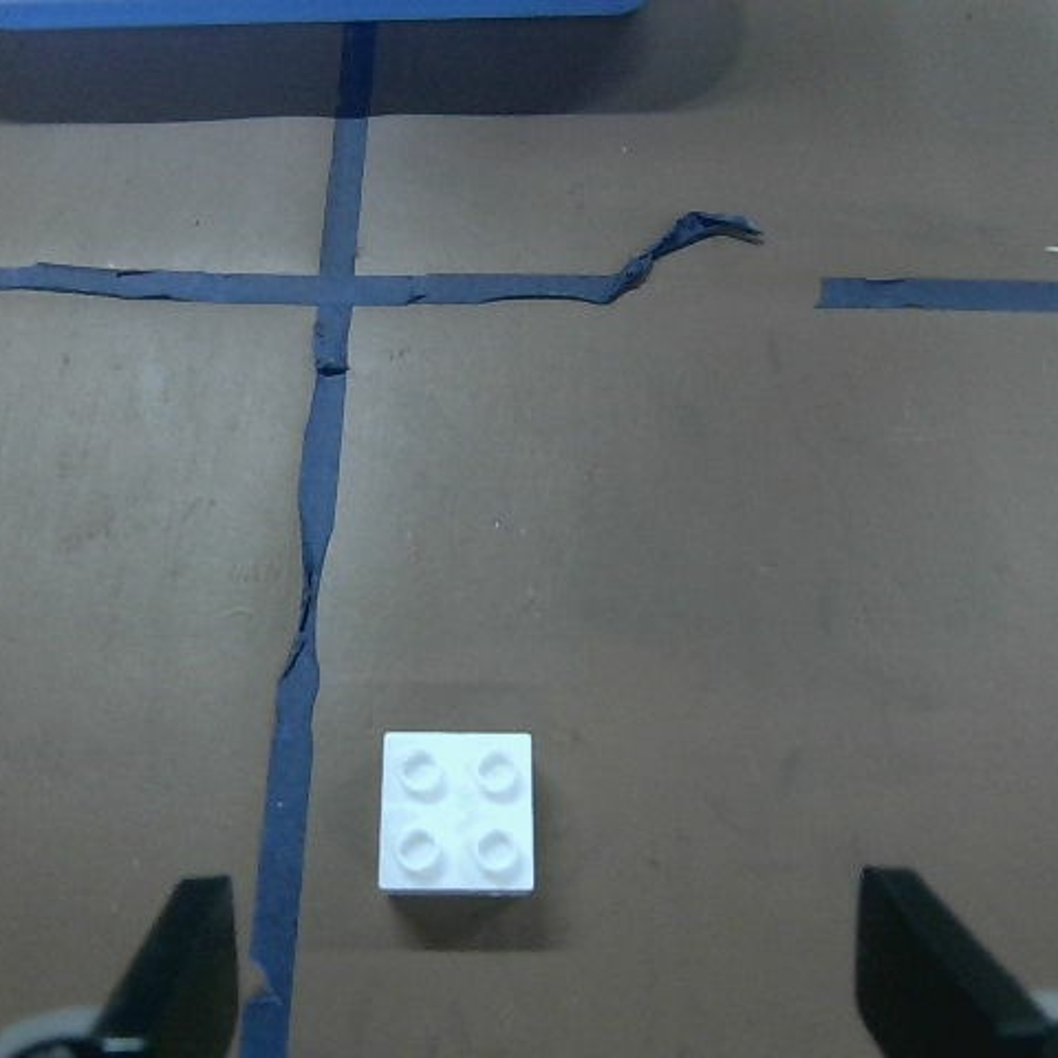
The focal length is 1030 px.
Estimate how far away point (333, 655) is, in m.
0.247
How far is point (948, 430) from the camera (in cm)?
26.5
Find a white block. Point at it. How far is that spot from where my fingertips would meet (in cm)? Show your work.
Where the fingertips would meet: pixel (540, 898), depth ≈ 16.0 cm
White block: pixel (457, 792), depth ≈ 21.4 cm
Ahead = object depth - fingertip depth = 21.4 - 16.0 = 5.4 cm
Right of the fingertips ≈ -1.3 cm
Down from the fingertips ≈ -0.3 cm
Total distance = √(ahead² + right² + down²) = √(5.4² + (-1.3)² + (-0.3)²) = 5.6 cm
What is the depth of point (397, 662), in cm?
24.6
